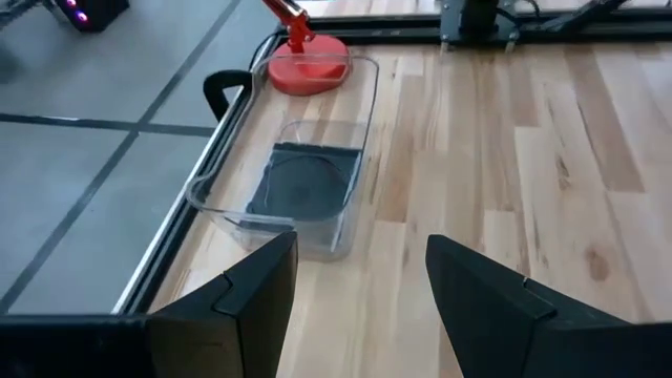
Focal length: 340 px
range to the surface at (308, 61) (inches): 23.4
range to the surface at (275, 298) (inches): 3.1
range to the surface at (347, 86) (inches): 22.8
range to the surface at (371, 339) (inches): 13.1
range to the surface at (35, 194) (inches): 70.3
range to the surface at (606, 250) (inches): 13.9
